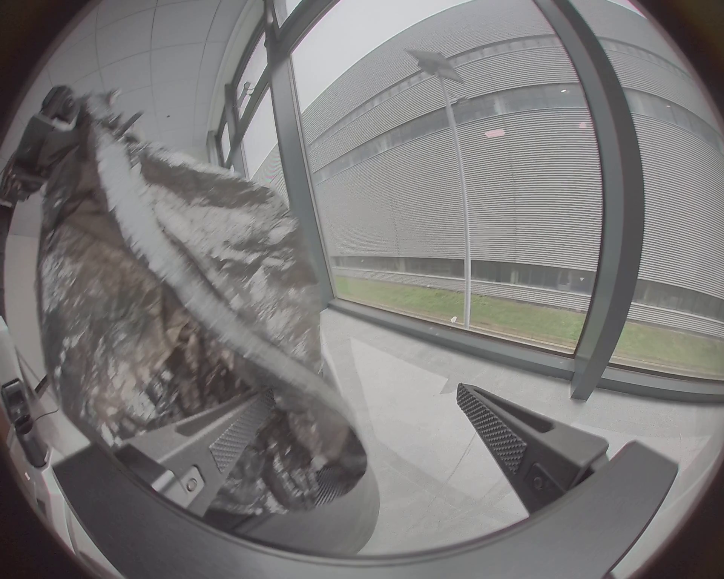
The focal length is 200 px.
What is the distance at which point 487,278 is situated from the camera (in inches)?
24.94

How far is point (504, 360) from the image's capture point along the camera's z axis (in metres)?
0.606

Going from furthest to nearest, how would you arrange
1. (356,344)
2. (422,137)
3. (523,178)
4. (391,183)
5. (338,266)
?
(338,266) → (356,344) → (391,183) → (422,137) → (523,178)

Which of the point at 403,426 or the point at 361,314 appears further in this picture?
the point at 361,314

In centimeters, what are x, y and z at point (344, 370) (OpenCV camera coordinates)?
(-7.3, 34.3, 80.3)

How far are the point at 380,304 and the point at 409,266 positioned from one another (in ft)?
1.086

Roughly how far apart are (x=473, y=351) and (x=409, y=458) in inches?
18.78

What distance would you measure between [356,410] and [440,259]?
649mm

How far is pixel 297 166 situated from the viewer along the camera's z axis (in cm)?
110.2

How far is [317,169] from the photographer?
1084 mm

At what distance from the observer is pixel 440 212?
67.2 centimetres

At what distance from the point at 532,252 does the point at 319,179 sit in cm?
115.9

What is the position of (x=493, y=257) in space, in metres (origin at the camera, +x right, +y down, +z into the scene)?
(0.457, -0.113, 0.589)

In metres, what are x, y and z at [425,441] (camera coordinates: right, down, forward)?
(0.178, 0.421, 0.445)

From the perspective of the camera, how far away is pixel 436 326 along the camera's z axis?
0.873m

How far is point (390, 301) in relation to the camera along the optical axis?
1.050 m

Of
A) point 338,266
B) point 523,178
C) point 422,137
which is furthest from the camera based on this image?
point 338,266

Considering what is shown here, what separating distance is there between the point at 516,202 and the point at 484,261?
23.0 cm

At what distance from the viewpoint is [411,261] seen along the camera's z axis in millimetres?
854

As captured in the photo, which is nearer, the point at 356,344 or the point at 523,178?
the point at 523,178

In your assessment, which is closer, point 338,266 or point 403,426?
point 403,426

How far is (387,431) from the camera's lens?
504mm

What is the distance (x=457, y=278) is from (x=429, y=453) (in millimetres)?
607
